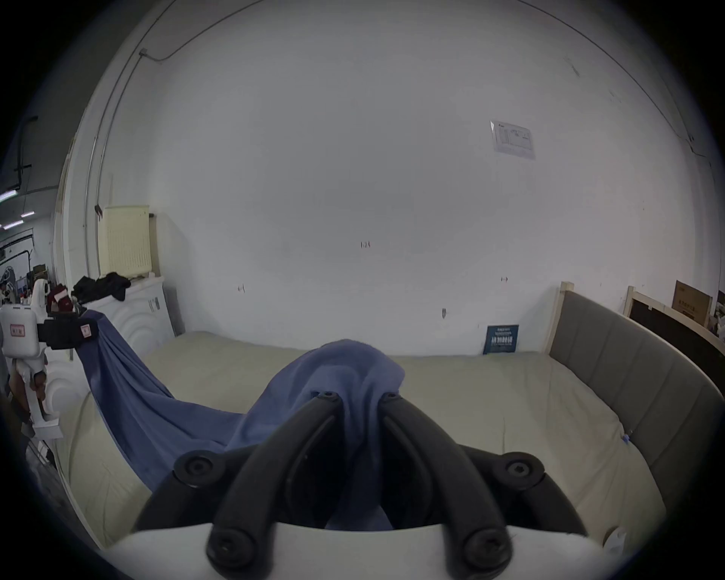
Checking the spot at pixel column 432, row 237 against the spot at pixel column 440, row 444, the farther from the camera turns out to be the spot at pixel column 432, row 237.
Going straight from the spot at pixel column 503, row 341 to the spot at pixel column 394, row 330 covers 0.54 meters.
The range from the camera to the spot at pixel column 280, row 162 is 0.81 meters.
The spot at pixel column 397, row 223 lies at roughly 0.82 meters from the camera.
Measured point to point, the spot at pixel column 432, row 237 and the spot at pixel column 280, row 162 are 0.74 meters apart.
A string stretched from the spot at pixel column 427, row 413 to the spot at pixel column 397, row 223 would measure 0.69 meters.
